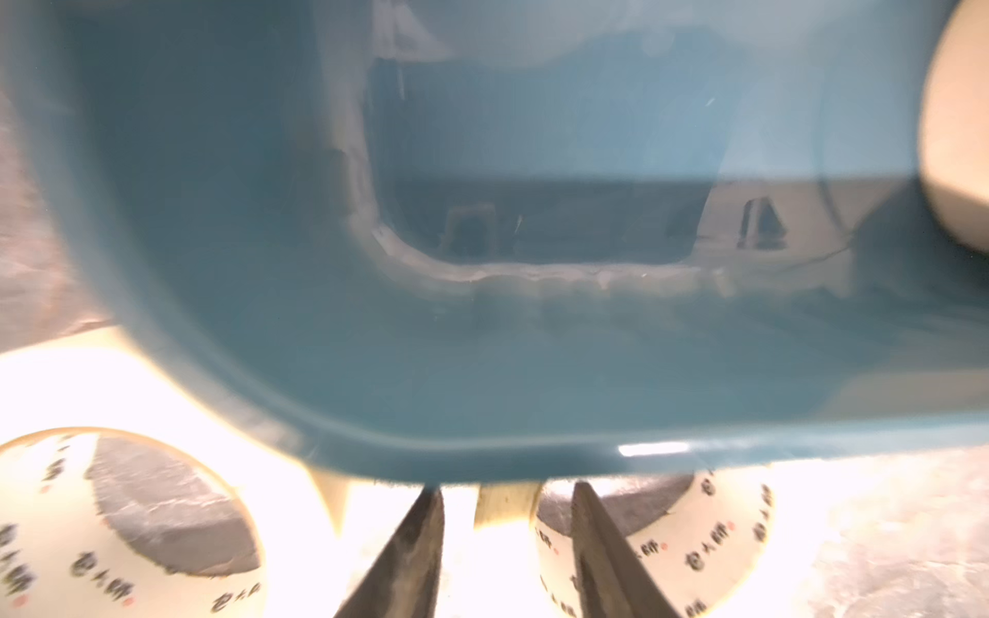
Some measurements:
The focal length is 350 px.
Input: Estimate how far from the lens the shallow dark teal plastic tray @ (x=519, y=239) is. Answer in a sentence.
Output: Measured from the camera, the shallow dark teal plastic tray @ (x=519, y=239) is 4.7 inches away.
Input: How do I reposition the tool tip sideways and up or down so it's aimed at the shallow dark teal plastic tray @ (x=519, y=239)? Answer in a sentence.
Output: Centering the claw on the shallow dark teal plastic tray @ (x=519, y=239) means moving it 0.2 inches right and 2.1 inches up.
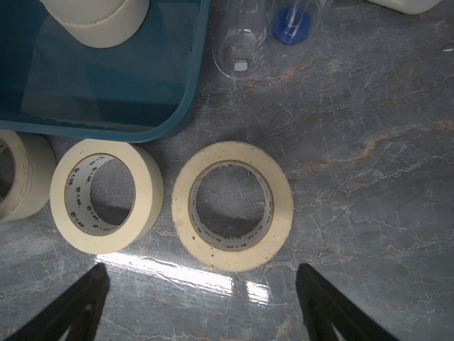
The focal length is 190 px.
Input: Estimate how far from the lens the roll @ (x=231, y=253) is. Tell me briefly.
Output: Measured from the camera, the roll @ (x=231, y=253) is 7.1 inches away.
